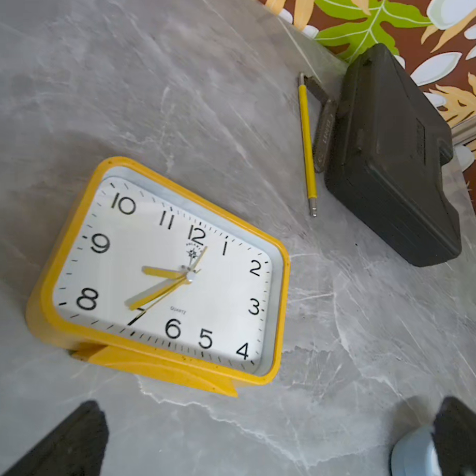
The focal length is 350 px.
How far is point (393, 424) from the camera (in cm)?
34.6
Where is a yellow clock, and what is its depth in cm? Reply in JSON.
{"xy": [162, 288], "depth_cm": 20.7}
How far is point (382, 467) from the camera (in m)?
0.32
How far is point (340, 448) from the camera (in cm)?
29.3
